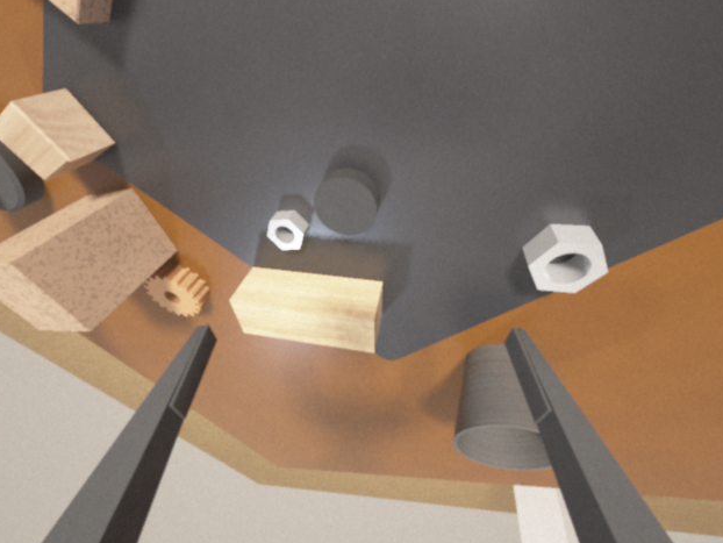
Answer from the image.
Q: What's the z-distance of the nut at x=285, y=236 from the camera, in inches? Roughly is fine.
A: Approx. 9 inches
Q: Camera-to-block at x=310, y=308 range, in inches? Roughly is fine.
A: Approx. 9 inches
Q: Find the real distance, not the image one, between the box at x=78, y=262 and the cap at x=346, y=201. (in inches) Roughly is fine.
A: Approx. 7 inches
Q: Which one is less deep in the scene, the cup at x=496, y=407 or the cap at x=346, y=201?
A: The cap
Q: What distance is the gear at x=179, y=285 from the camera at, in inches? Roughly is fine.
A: Approx. 11 inches
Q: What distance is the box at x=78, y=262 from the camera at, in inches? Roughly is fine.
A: Approx. 8 inches
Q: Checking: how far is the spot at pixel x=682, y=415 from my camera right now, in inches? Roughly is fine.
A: Approx. 12 inches
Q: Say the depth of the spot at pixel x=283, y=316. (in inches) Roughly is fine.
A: Approx. 10 inches
